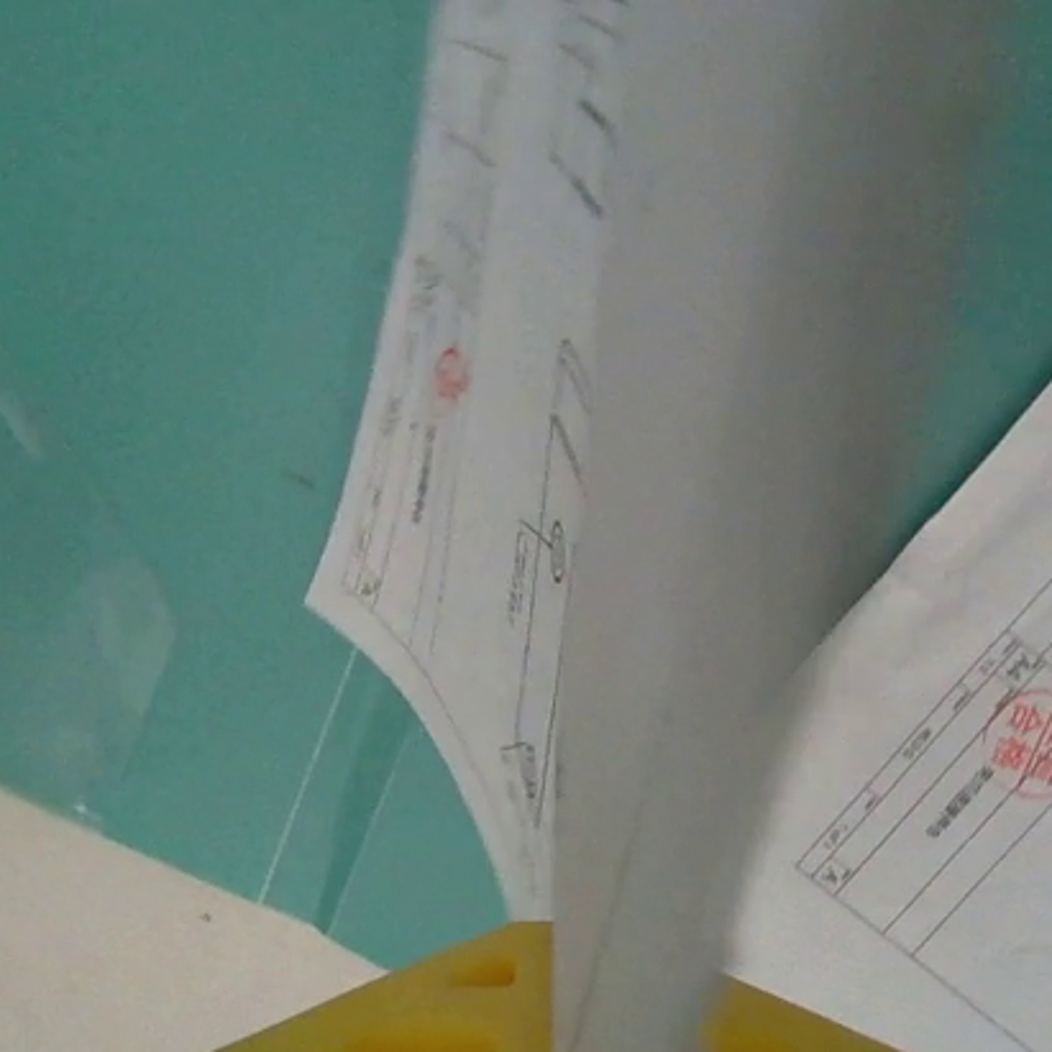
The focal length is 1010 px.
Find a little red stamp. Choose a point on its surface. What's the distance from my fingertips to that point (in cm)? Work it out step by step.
Where the fingertips would meet: at (565, 974), depth ≈ 9.4 cm
Little red stamp: at (1043, 730), depth ≈ 22.3 cm
Ahead = object depth - fingertip depth = 22.3 - 9.4 = 12.9 cm
Right of the fingertips ≈ 10.8 cm
Down from the fingertips ≈ -0.8 cm
Distance = √(ahead² + right² + down²) = √(12.9² + 10.8² + (-0.8)²) = 16.8 cm
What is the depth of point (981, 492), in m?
0.219
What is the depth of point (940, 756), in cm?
22.7
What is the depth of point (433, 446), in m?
0.220
